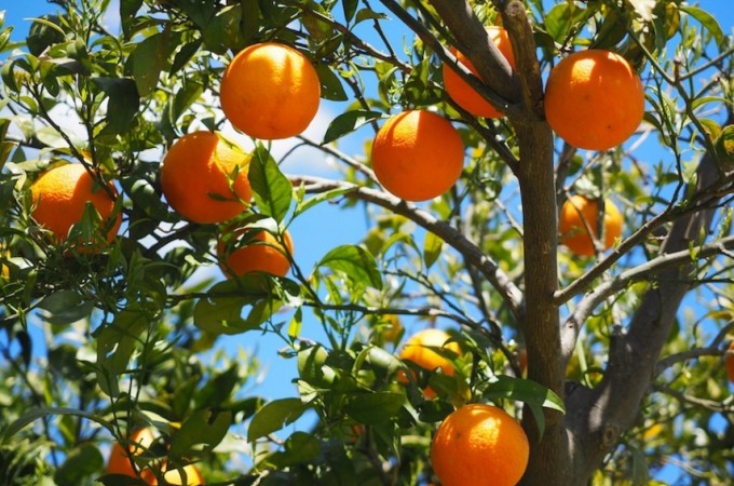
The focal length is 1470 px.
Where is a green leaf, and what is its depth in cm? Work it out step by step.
Location: (235, 304)
Edge pixels: (194, 321), (275, 284)
Span in pixels = sqrt((275 - 194)^2 + (321 - 284)^2) = 89 px
Physical span: about 7.5 cm
Depth = focal length * physical span / span in pixels = 1470 * 7.5 / 89 = 123.9 cm
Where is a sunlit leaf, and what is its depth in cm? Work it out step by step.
Location: (353, 265)
Edge pixels: (327, 253), (381, 278)
Span in pixels = sqrt((381 - 327)^2 + (278 - 253)^2) = 60 px
Physical span: about 5.1 cm
Depth = focal length * physical span / span in pixels = 1470 * 5.1 / 60 = 124.9 cm
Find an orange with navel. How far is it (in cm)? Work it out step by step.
Location: (270, 91)
Edge pixels: (221, 83), (320, 99)
Span in pixels = sqrt((320 - 221)^2 + (99 - 83)^2) = 100 px
Physical span: about 7.4 cm
Depth = focal length * physical span / span in pixels = 1470 * 7.4 / 100 = 108.8 cm
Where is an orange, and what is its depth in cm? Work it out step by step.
Location: (594, 99)
Edge pixels: (555, 67), (634, 132)
Span in pixels = sqrt((634 - 555)^2 + (132 - 67)^2) = 102 px
Physical span: about 7.4 cm
Depth = focal length * physical span / span in pixels = 1470 * 7.4 / 102 = 106.6 cm
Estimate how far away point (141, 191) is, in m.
1.198
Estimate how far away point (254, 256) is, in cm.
127.8
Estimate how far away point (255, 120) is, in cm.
109.6
